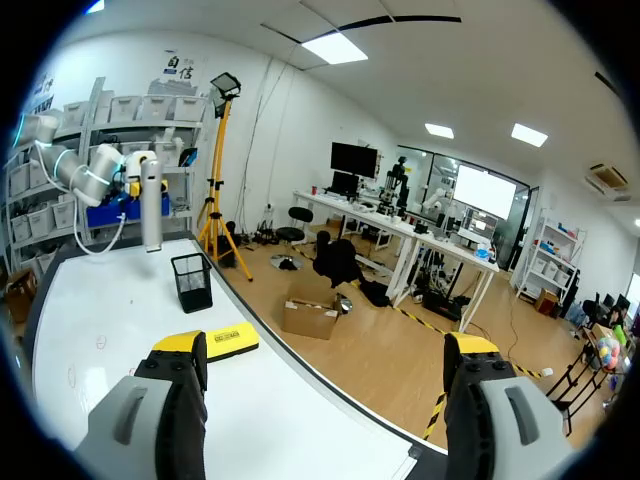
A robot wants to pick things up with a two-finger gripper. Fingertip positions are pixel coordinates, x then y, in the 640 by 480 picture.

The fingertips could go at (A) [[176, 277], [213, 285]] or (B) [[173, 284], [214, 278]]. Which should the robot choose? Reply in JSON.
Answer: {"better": "B", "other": "finger_hits_object"}

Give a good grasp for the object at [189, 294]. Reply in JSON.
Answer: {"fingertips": [[171, 278], [211, 272]]}

